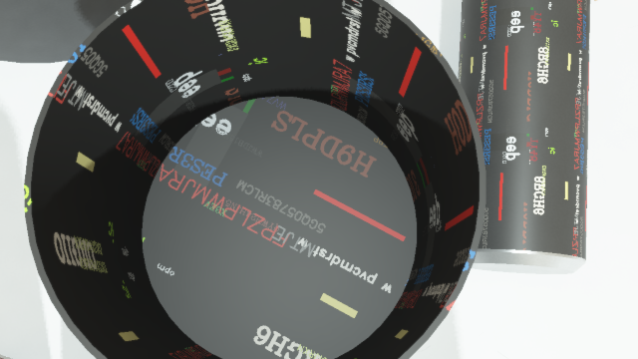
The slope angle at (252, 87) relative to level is 90°.
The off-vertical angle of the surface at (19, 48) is 5°.
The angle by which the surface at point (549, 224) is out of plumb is 79°.
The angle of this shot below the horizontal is 80°.
